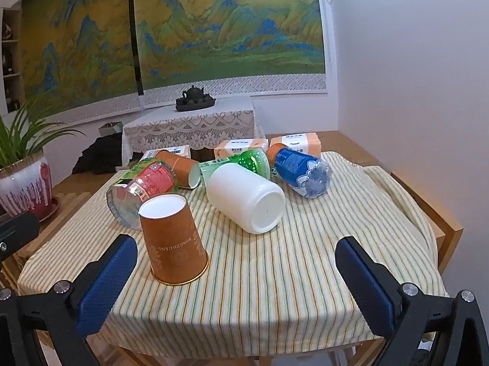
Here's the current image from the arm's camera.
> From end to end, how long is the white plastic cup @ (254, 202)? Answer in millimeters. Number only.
114
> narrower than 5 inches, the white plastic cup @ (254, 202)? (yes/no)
yes
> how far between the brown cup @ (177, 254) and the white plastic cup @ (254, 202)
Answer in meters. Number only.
0.107
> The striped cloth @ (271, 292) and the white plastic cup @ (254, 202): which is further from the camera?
white plastic cup
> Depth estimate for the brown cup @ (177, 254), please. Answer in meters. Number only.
0.228
